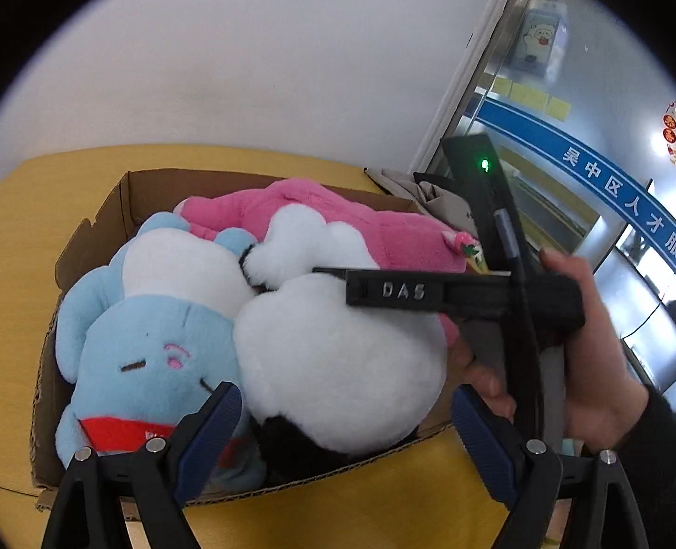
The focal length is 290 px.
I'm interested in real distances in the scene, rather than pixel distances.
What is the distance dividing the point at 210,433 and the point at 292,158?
78.5 centimetres

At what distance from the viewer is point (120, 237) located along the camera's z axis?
10.19 inches

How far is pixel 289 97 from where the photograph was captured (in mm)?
673

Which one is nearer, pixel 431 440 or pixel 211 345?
pixel 211 345

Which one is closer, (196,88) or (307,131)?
(196,88)

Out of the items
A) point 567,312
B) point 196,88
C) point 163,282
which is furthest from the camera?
point 196,88

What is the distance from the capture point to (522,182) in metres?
0.737

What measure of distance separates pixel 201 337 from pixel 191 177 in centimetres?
27.0

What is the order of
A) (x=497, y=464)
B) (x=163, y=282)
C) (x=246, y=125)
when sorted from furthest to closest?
(x=246, y=125) → (x=163, y=282) → (x=497, y=464)

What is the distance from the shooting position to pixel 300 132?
76.0 cm

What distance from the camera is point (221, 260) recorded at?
182mm

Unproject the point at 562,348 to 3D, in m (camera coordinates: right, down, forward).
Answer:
(0.131, 0.039, 0.127)

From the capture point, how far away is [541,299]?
0.387 feet

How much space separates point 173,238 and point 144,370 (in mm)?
94

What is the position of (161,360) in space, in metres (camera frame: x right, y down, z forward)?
(-0.086, 0.039, 0.117)

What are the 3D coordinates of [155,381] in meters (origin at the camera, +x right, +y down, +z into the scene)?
(-0.087, 0.048, 0.109)

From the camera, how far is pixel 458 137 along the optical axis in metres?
0.150

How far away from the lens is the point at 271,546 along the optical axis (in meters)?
0.129

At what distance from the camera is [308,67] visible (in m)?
0.627

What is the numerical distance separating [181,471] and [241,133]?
80.6cm

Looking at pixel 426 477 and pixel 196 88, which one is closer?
pixel 426 477

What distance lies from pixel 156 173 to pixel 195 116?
0.444 meters

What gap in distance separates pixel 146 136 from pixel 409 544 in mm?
923
